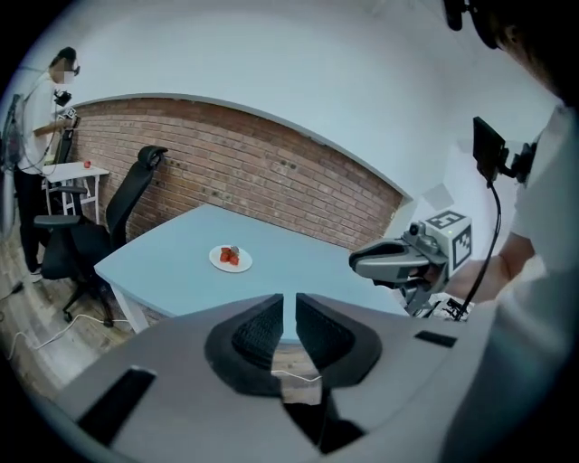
What's the range from the camera to the brick wall seen at (271, 172)?

around 0.876 m

How far is the plate seen at (244, 260) from me, looking through this camera?

around 0.477 m

In three-dimensional space, how far apart are the spot at (223, 165) and the spot at (316, 176)?

around 0.640 m

Judging by depth only, is the spot at (321, 110) nearer to the viewer than the spot at (223, 165)?

yes

What's the spatial distance between the plate seen at (244, 260) and the brick wall seen at (271, 172)?

around 0.641 m

Using depth, how far is the spot at (322, 234) from the spot at (356, 140)?

around 0.726 m

